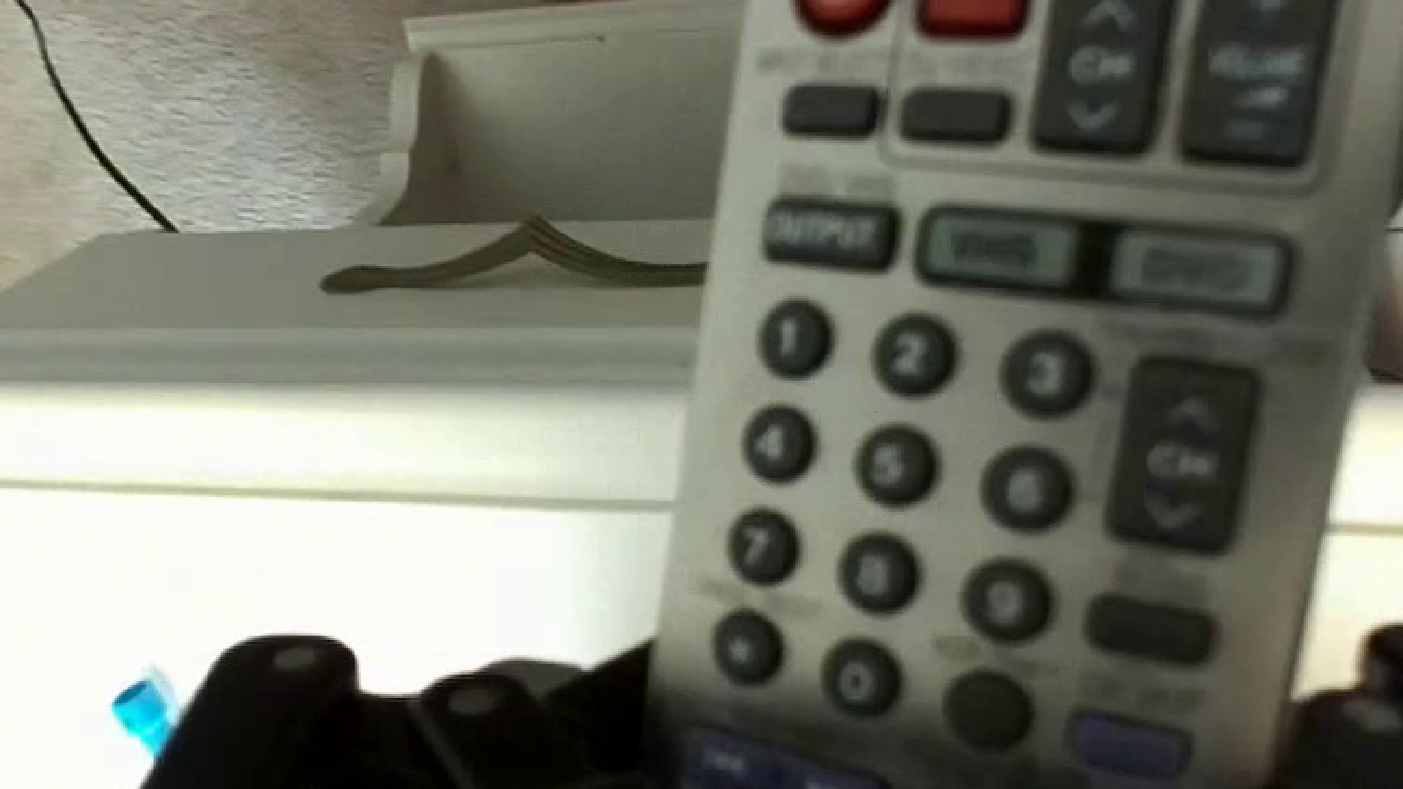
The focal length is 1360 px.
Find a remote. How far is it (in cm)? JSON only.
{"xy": [1087, 15], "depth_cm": 9.7}
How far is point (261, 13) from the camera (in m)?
1.024
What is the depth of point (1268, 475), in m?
0.093
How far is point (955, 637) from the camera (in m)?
0.105
